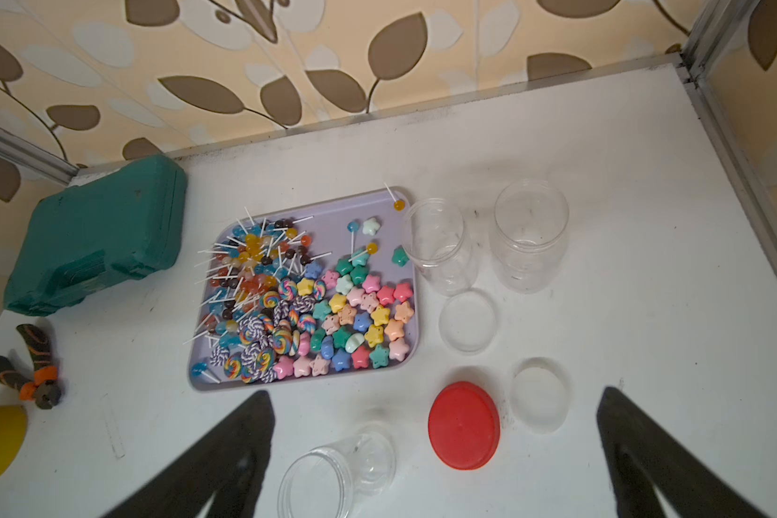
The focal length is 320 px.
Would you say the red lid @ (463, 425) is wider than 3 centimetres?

Yes

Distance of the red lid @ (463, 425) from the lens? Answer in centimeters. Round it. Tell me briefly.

The red lid @ (463, 425) has a depth from the camera of 30 centimetres.

